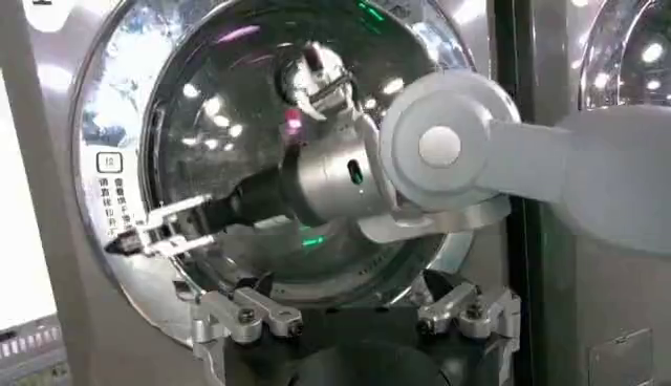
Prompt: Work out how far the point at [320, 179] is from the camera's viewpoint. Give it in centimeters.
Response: 25.4cm

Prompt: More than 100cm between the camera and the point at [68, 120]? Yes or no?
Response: no

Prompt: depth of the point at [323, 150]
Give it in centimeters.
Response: 25.6cm

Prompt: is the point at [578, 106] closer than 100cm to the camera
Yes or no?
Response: yes

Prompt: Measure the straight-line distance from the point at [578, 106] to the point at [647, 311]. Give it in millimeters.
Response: 372mm

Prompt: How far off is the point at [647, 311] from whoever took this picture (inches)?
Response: 23.2in

